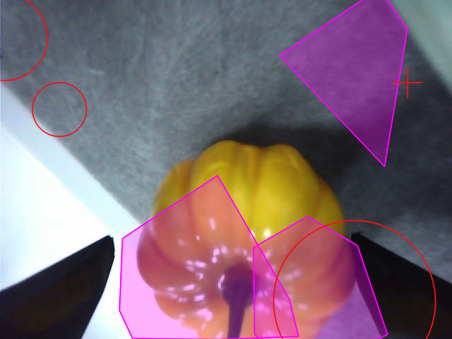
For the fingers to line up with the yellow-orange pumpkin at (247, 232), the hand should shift 0.4 centimetres to the right.
